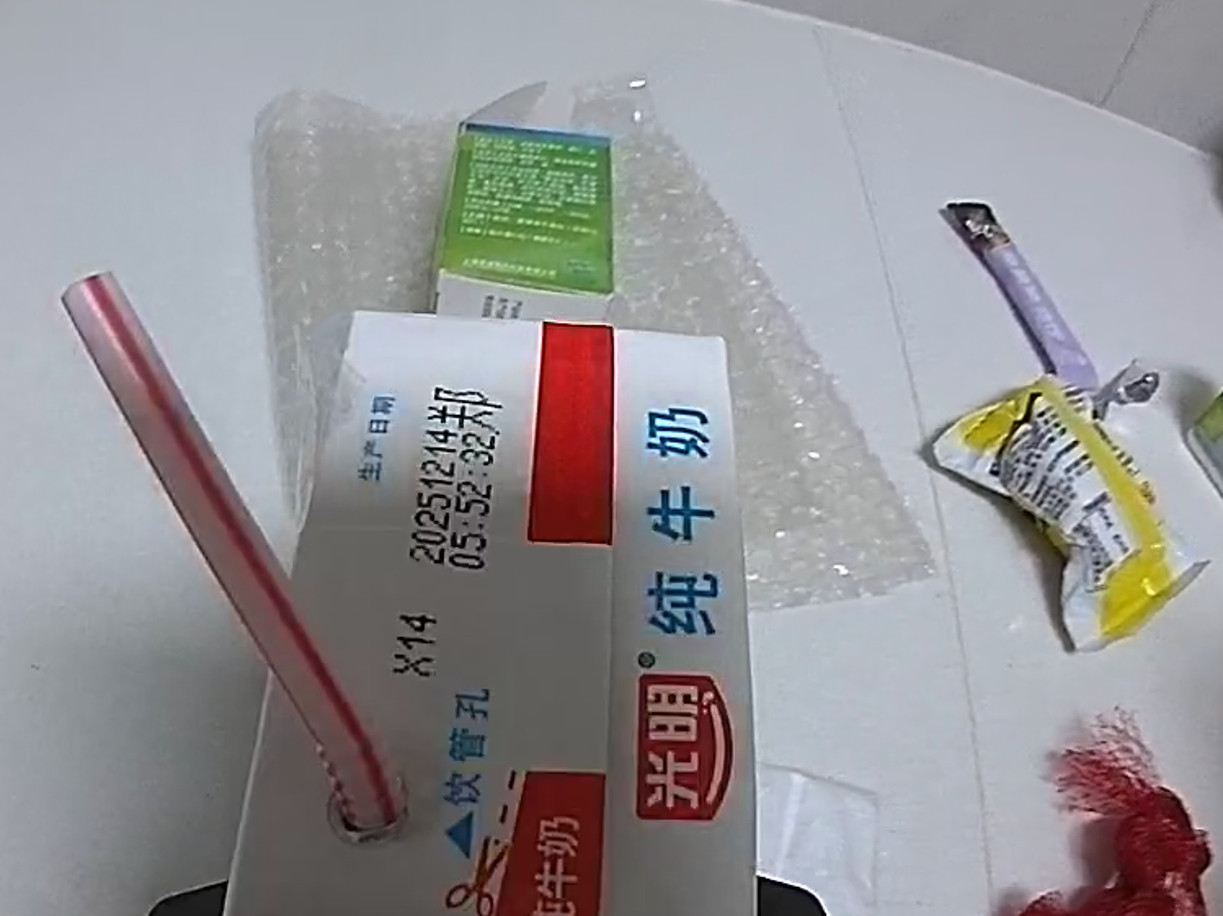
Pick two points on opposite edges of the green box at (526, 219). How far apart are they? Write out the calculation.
Actual span ≈ 4.9 cm
Endpoints: (441, 216), (614, 224)
Apparent span = √((614 − 441)² + (224 − 216)²) = 173 px
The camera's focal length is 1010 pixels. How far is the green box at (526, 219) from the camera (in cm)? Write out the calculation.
Distance from the camera = focal length × actual span ÷ apparent span = 1010 × 4.9 ÷ 173 = 28.6 cm
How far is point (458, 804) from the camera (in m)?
0.076
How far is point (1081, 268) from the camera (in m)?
0.384
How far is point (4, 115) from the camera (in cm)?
37.0
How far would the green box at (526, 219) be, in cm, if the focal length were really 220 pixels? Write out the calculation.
Distance from the camera = focal length × actual span ÷ apparent span = 220 × 4.9 ÷ 173 = 6.2 cm
